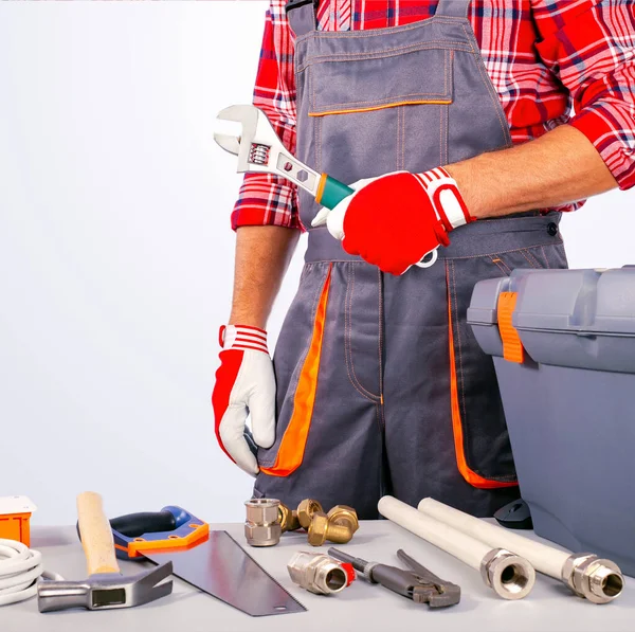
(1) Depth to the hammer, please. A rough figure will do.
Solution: 4 feet
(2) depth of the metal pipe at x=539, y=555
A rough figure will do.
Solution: 4 feet
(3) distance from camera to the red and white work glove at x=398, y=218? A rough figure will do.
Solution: 5 feet
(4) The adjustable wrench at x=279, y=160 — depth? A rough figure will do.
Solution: 6 feet
